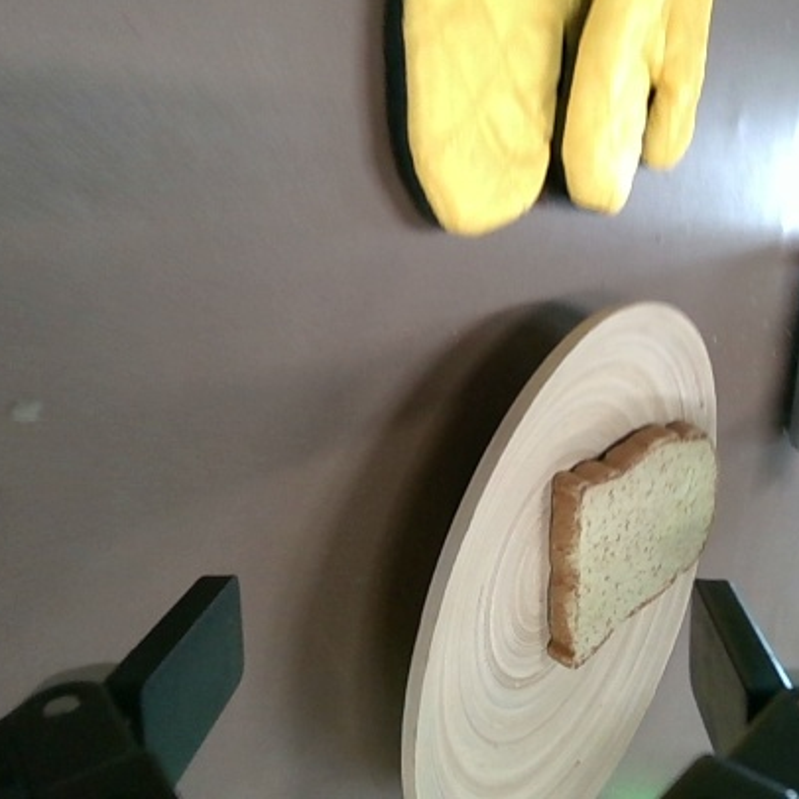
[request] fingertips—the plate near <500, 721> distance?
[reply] The distance from the fingertips to the plate near <500, 721> is 10.6 inches.
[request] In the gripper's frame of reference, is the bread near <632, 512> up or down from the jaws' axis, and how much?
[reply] In the gripper's own frame, the vertical correction needed to align with the bread near <632, 512> is 2.5 inches down.
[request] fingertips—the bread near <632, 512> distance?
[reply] The distance from the fingertips to the bread near <632, 512> is 11.3 inches.
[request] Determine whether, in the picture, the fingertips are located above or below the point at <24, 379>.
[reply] The fingertips appear below the point at <24, 379> in the picture.
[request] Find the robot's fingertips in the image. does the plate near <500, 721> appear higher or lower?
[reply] In the image, the plate near <500, 721> appears lower than the robot's fingertips.
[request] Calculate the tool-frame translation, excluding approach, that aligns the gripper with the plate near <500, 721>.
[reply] Aligning the claw with the plate near <500, 721> in gripper coordinates takes 0.1 inches right and 6.2 inches down.
